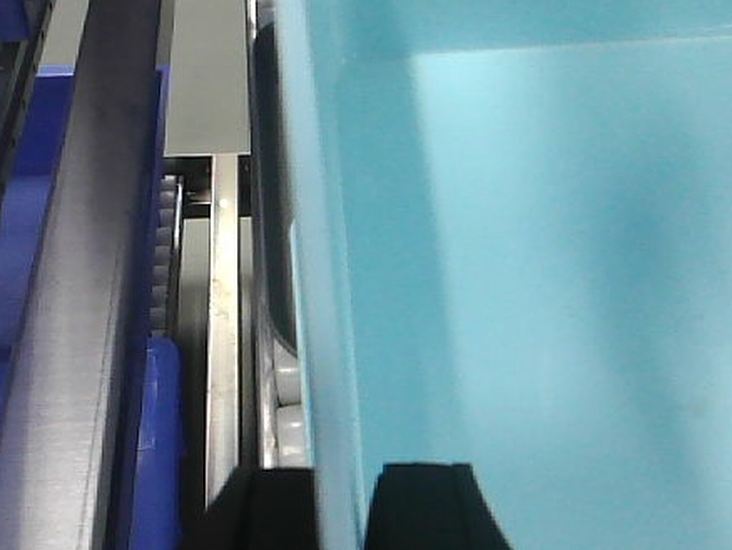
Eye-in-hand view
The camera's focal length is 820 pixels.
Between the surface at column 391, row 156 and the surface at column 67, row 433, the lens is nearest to the surface at column 391, row 156.
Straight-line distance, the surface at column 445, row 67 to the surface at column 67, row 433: one hundred seventy-four millimetres.
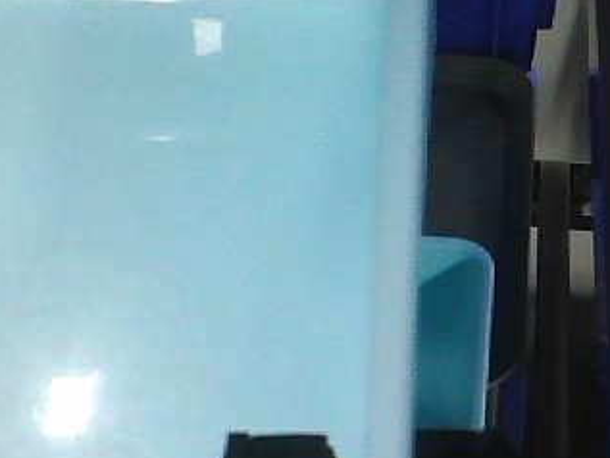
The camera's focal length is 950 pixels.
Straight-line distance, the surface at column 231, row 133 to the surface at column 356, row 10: forty-six millimetres.
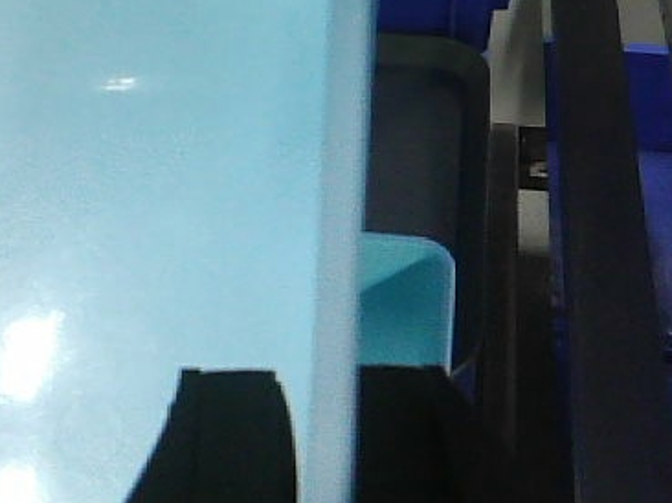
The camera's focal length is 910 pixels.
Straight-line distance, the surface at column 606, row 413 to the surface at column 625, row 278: seventy millimetres.
